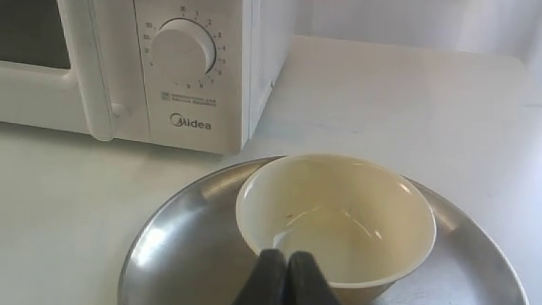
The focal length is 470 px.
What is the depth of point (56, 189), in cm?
39.9
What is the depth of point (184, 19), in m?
0.350
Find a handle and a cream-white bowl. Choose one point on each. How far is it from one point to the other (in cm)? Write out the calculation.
Handle: at (94, 92), depth ≈ 37.5 cm
Cream-white bowl: at (342, 209), depth ≈ 36.2 cm
Offset in the image plane ≈ 21.6 cm
Depth offset = 37.5 - 36.2 = 1.3 cm
Distance = √(offset in the image plane² + depth offset²) = √(21.6² + 1.3²) = 21.6 cm
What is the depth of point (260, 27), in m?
0.414
